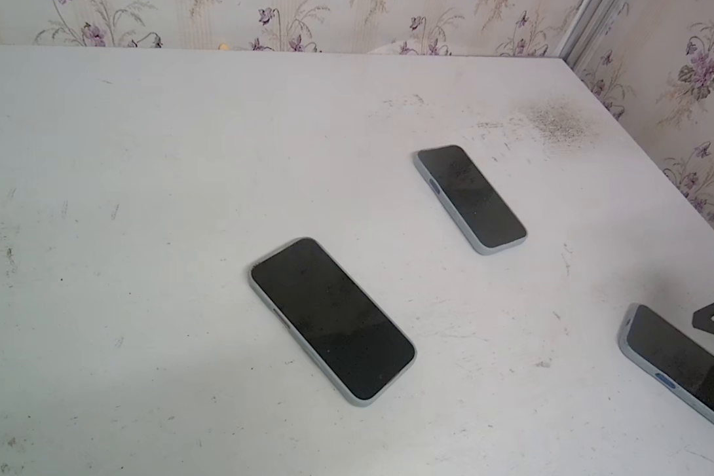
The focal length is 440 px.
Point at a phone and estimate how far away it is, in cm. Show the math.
Position in the image: (347, 334)
Endpoints: (274, 251), (390, 383)
Size in pixels = √((390 - 274)² + (383 - 251)²) = 176 px
True size ≈ 14.9 cm
Distance = focal length · true size / size in pixels = 440 · 14.9 / 176 = 37.2 cm
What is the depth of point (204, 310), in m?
0.357
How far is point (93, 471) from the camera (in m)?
0.279
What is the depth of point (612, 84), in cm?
80.3
